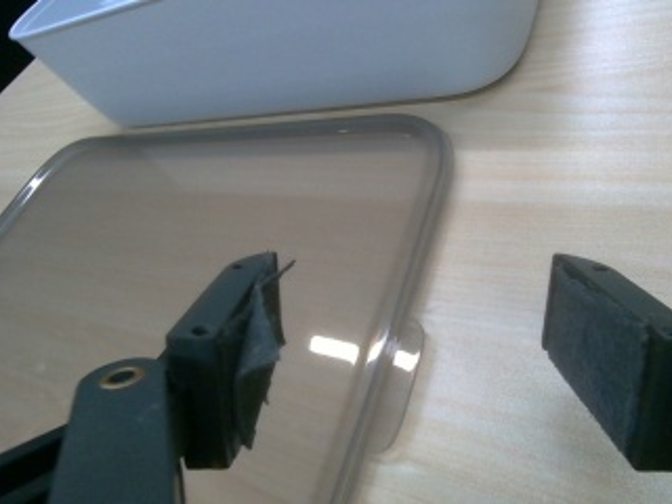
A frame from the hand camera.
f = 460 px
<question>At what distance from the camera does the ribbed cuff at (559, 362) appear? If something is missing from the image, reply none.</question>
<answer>none</answer>
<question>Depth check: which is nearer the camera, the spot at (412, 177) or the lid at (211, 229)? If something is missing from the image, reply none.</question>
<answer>The spot at (412, 177)</answer>
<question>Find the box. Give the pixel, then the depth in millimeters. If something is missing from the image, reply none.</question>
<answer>(292, 53), 219 mm</answer>
